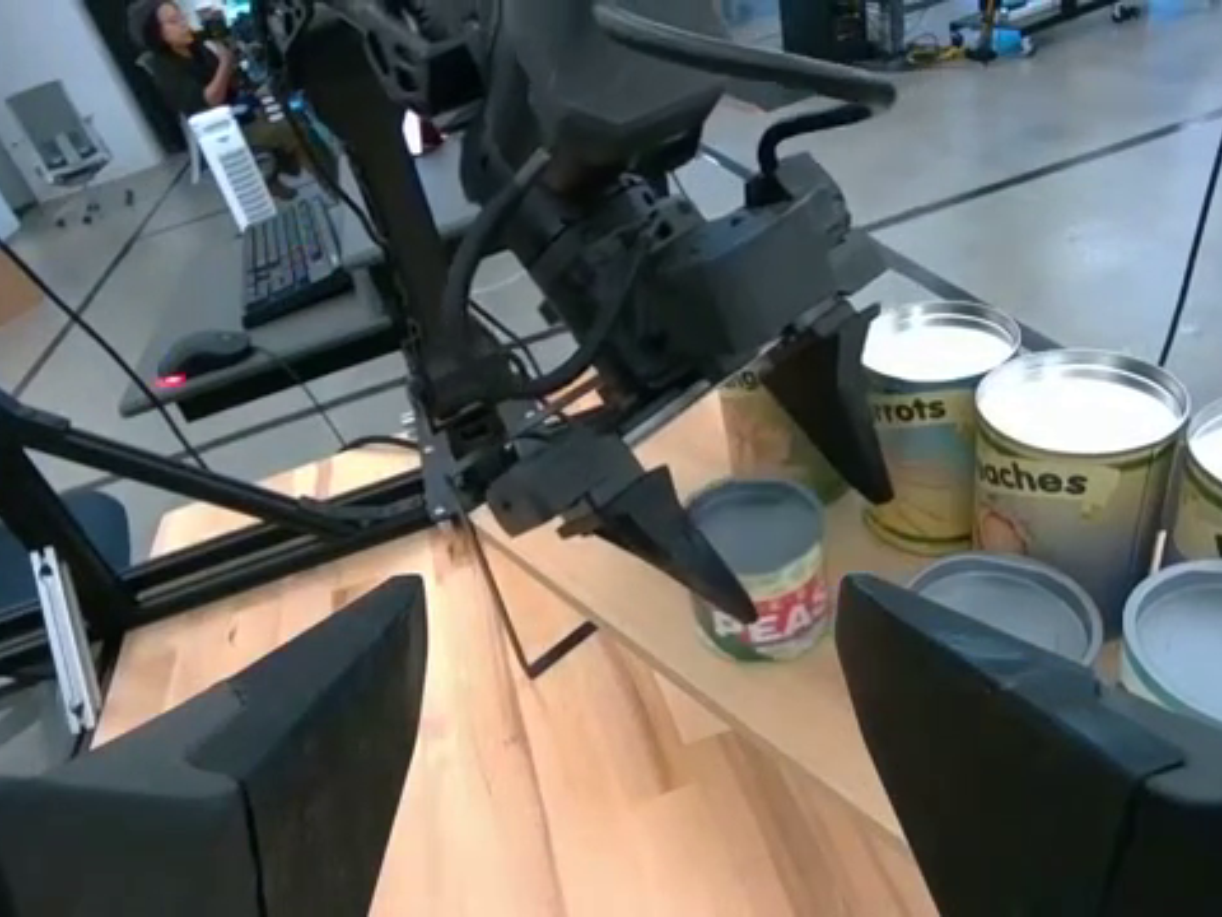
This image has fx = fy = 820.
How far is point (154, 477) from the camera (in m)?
0.668
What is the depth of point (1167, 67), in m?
3.943
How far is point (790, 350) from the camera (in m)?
0.338
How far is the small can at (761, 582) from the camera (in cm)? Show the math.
True size ≈ 8.0 cm
Opposite edges: (754, 481), (767, 658)
Size in pixels = √((767 − 754)² + (658 − 481)²) = 177 px
Depth = focal length × true size ÷ size in pixels = 820 × 8.0 ÷ 177 = 37.1 cm
